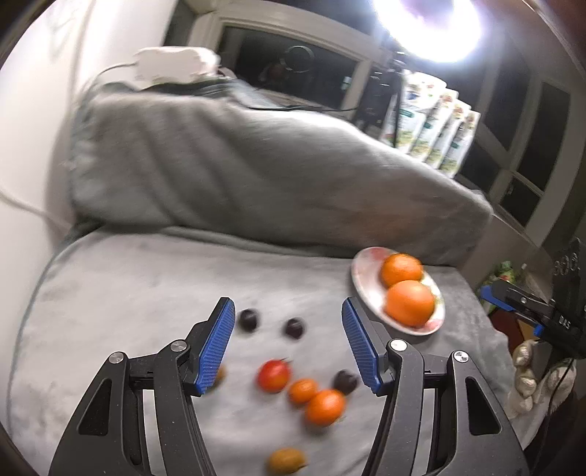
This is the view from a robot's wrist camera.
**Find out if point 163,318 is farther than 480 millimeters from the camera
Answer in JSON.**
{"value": false}

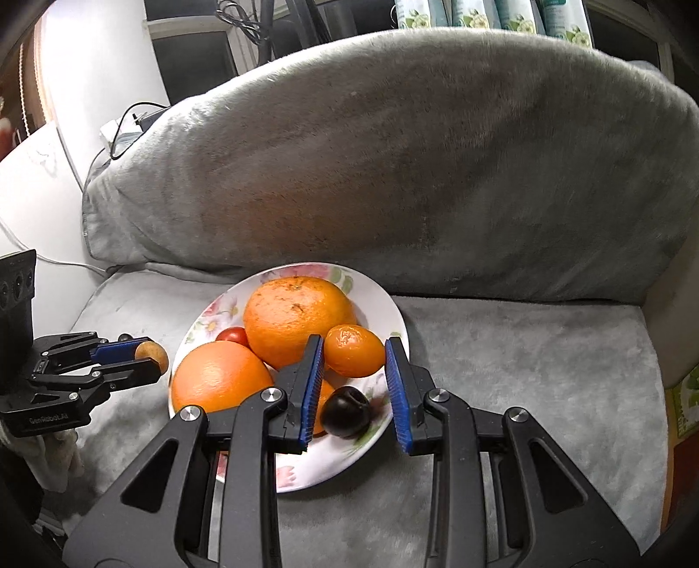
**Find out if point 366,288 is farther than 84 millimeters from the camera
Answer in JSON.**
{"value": true}

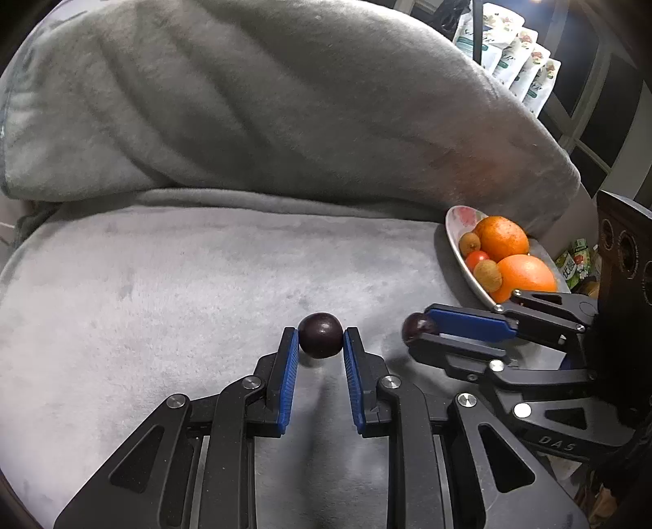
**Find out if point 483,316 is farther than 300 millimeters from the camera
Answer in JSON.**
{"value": false}

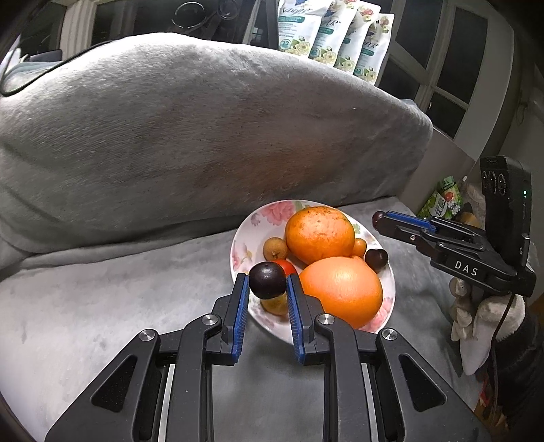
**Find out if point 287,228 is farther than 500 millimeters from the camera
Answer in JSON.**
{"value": false}

